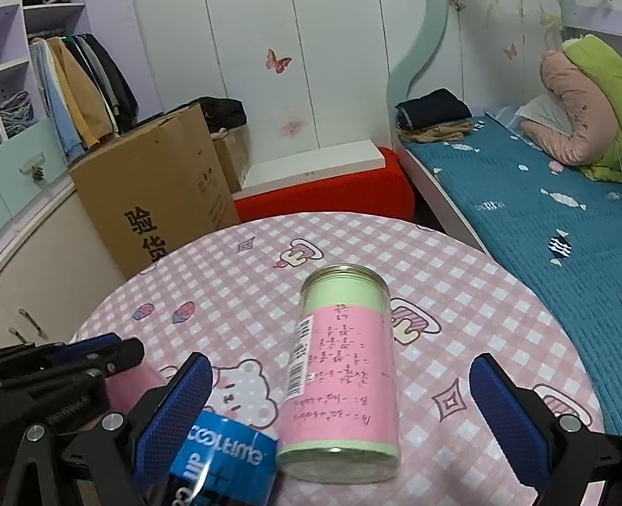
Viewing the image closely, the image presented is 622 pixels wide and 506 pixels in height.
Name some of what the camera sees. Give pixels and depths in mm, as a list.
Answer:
- pink cup [131,388]: 163 mm

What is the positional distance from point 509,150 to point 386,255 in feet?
3.793

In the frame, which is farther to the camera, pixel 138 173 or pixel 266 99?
pixel 266 99

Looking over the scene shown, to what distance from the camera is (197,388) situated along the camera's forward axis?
9.8 cm

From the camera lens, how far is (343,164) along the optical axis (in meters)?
1.338

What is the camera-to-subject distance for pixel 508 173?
0.952m

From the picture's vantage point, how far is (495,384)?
81 millimetres

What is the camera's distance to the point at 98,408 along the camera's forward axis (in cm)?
9.9

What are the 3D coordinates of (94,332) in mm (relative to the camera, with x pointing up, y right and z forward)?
(-98, -283, 336)

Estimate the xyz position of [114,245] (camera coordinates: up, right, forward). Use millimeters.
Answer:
(36, -736, 1032)

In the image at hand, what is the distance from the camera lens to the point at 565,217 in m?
0.707

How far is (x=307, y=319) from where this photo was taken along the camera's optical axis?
19.6 centimetres

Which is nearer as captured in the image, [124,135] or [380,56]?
[124,135]

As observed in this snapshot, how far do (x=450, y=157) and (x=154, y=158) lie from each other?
1044mm

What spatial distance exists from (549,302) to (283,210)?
41.86 inches

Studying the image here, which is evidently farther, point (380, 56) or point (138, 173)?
point (380, 56)

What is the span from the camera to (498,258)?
0.678m

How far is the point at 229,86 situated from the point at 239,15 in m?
0.366
